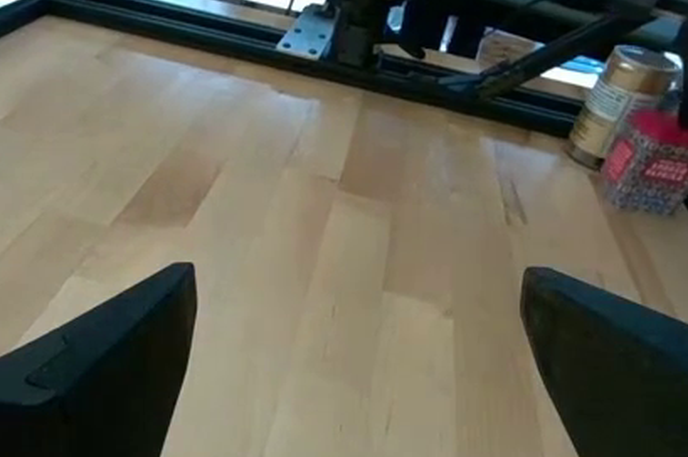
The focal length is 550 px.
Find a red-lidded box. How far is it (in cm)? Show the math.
Position in the image: (660, 163)
Edge pixels: (638, 209), (677, 121)
Span in pixels = sqrt((677 - 638)^2 + (209 - 121)^2) = 96 px
Real span ≈ 8.4 cm
Distance = focal length * real span / span in pixels = 550 * 8.4 / 96 = 48.1 cm
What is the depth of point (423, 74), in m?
0.61
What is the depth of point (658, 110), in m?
0.49
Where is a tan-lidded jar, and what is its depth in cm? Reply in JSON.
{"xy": [619, 99], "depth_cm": 50.3}
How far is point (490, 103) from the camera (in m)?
0.59
